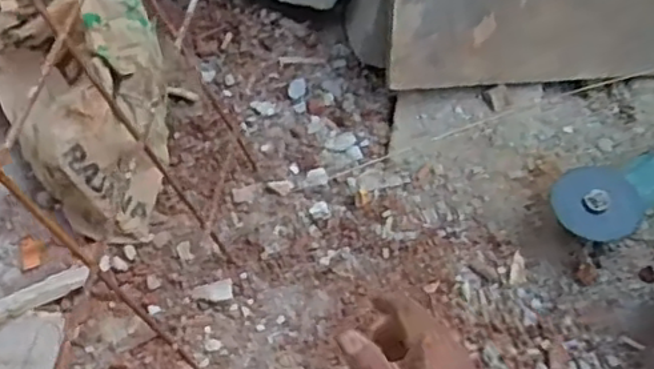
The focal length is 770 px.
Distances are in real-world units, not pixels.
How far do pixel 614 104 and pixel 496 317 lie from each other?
0.368 metres

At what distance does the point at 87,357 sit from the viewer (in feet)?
2.865

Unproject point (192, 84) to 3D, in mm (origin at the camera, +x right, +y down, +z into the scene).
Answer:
(-201, -149, 1134)

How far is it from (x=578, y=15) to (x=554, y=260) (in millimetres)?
349

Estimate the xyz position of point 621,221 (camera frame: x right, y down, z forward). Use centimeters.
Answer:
(34.1, 4.4, 90.6)

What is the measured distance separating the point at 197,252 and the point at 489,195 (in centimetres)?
37.7

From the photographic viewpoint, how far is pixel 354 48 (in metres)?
1.125

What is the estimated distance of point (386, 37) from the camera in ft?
3.347

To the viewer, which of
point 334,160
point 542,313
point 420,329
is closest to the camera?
point 420,329

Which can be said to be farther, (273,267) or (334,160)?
(334,160)

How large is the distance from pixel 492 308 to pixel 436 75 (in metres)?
0.334

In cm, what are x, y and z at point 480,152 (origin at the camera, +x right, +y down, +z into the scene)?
(20.1, -4.2, 102.0)

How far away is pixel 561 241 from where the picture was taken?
94.5 cm

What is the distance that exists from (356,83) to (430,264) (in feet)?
1.008

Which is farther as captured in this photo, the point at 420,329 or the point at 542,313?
the point at 542,313

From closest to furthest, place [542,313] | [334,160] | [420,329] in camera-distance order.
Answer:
[420,329] → [542,313] → [334,160]

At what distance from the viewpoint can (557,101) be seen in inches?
42.49

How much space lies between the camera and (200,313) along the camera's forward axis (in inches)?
35.39

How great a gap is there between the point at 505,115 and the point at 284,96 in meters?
0.310

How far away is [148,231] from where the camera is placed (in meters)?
0.959

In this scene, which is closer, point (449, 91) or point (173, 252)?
point (173, 252)

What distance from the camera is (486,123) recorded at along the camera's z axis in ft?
3.427

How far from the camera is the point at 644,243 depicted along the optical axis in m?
0.937
